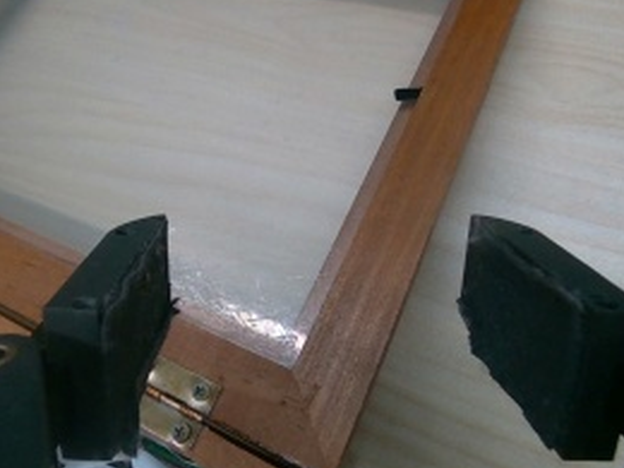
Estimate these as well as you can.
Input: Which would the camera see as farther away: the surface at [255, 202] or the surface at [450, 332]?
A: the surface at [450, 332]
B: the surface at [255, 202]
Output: B
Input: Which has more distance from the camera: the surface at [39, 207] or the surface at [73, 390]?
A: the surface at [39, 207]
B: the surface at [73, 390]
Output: A
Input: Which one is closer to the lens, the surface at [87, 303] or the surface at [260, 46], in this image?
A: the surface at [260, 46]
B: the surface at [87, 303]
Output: B
